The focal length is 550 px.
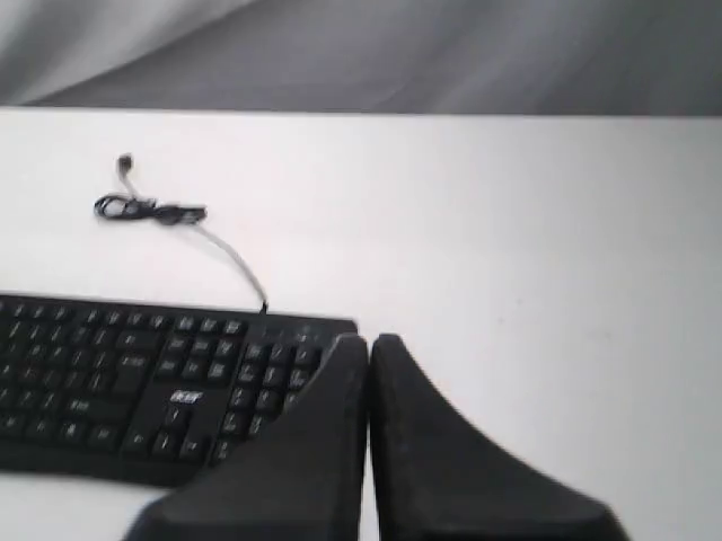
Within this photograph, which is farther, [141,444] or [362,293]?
[362,293]

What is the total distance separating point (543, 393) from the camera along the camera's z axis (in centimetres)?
40.8

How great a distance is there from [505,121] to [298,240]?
0.289 meters

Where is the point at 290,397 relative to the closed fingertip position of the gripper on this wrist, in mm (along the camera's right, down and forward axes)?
(-51, 73, 276)

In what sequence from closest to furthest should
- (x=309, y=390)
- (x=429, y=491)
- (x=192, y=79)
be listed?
(x=429, y=491) < (x=309, y=390) < (x=192, y=79)

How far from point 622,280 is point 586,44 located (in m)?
0.515

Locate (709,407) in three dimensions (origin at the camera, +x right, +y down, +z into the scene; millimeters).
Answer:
(243, 112, 391)

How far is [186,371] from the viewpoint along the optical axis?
0.416 m

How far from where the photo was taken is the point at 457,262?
0.501m

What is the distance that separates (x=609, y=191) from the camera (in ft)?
1.802

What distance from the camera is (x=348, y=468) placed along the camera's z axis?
6.6 centimetres

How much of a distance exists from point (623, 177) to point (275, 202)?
0.352 meters

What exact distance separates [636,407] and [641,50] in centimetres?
64.2

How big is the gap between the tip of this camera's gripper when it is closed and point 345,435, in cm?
4.6

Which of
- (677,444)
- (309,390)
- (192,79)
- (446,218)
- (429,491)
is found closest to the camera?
(429,491)

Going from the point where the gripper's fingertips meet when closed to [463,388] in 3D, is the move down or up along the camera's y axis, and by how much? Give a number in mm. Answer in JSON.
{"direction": "down", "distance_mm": 71}

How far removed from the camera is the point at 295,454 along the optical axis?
0.226 ft

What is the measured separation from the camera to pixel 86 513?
37.4 centimetres

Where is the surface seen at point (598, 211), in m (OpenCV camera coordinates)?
(0.227, -0.035, 0.532)

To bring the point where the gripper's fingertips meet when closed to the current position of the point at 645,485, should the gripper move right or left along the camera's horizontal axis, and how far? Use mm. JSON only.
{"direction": "right", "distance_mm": 181}

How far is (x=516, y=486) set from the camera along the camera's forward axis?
61 millimetres

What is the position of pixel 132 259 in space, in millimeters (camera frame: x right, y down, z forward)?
(-217, 12, 533)

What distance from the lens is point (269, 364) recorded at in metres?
0.416

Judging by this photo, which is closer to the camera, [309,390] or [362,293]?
[309,390]

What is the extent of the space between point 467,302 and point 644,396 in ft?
0.474

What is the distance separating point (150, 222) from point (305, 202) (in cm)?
15.8

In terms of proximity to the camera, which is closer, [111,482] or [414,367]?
[414,367]
